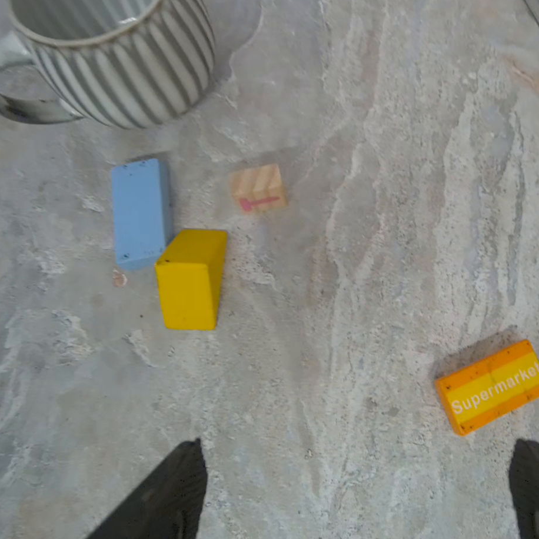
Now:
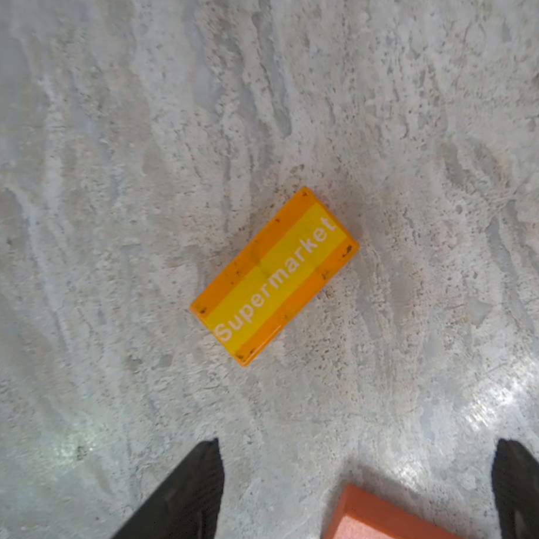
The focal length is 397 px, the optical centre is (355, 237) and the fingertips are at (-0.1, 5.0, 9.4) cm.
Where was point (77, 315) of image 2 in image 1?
[346, 356]
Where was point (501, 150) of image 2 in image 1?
out of view
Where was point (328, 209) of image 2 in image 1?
[537, 358]
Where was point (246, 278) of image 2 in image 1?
[480, 378]
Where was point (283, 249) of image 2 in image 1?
[507, 371]
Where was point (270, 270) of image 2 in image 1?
[496, 380]
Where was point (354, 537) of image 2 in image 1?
out of view
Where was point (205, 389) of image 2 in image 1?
[413, 444]
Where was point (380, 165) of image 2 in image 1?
out of view
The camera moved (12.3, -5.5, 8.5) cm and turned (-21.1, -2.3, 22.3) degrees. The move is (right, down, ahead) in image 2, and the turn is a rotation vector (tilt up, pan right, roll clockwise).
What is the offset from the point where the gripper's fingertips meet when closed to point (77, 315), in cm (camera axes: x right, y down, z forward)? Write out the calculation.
Match in image 1: (346, 356)
Lens distortion: small
Without the rotation = (346, 356) rotated by (21.1, 2.3, -22.3) degrees = (378, 202)
Disparity in x = 378 − 77 = 301 px
Pixels from centre = 378 − 355 = 23 px
Depth = (focal length × move right − pixels from centre × move ahead) / disparity = (397 × 12.3 − 23 × 8.5) / 301 = (4883.1 − 195.5) / 301 = 4687.6 / 301 = 15.6 cm
Right of the camera ≈ -10.9 cm
Down from the camera ≈ 2.8 cm
Offset = (right, down, depth) − fingertips = (-10.9, 2.8, 15.6) − (-0.1, 5.0, 9.4) = (-10.8, -2.2, 6.2) cm
Between the fingers? no
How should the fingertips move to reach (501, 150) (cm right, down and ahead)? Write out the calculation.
Match in image 1: out of view, so can't triangulate
Depth ≈ 14.6 cm
Right of the camera ≈ 5.4 cm
Down from the camera ≈ -3.0 cm
Offset = (right, down, depth) − fingertips = (5.4, -3.0, 14.6) − (-0.1, 5.0, 9.4) = (5.5, -8.0, 5.2) cm
Between the fingers? no
